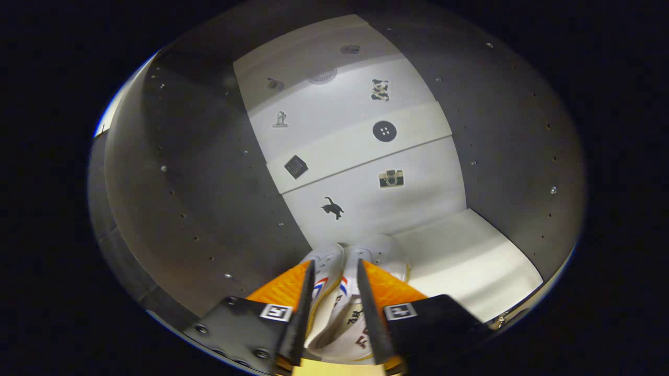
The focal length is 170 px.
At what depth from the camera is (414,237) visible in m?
0.264

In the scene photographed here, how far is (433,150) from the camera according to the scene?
0.813ft

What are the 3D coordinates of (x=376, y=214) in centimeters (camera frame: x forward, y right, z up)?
(29.7, 6.4, -4.1)

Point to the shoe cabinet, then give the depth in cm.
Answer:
[470, 261], 15.2 cm

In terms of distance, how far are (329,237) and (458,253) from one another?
0.758 feet

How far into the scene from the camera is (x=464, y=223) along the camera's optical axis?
0.749 feet

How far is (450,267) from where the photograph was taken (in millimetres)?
164

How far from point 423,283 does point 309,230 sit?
233mm

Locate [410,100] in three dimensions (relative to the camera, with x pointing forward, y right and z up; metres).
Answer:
(0.229, 0.119, 0.182)

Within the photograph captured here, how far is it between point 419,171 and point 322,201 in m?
0.180

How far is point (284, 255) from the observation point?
25.0 cm

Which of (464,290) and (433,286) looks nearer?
(464,290)

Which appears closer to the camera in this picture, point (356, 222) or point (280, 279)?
point (280, 279)

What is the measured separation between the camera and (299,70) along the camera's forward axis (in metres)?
0.241

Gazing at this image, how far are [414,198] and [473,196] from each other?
0.366 feet

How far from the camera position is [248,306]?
0.193 feet

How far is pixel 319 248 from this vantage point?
29.9cm

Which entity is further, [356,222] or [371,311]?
[356,222]
